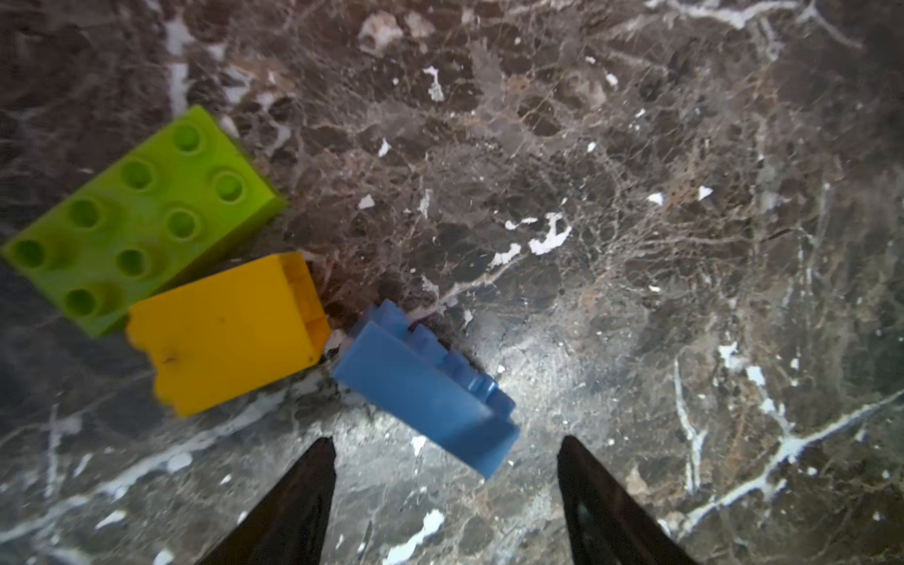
<question>Assuming the camera doesn't move, which way should the lime-green eight-stud plastic brick seen at [180, 198] be pushed sideways so it sits in the horizontal centre of the image?
[a] right
[b] left</question>
<answer>a</answer>
<question>Would a person carrying the yellow lego seen at [233, 330] over to the blue lego seen at [422, 381] have to move it toward the right or the left side of the photo?
[a] right
[b] left</question>
<answer>a</answer>
<question>For the yellow lego seen at [233, 330] to reach the lime-green eight-stud plastic brick seen at [180, 198], which vertical direction in the image does it need to move?
[a] down
[b] up</question>
<answer>b</answer>
<question>In the image, to move the blue lego seen at [422, 381] to the lime-green eight-stud plastic brick seen at [180, 198], is the direction down or up?
[a] down
[b] up</question>
<answer>b</answer>
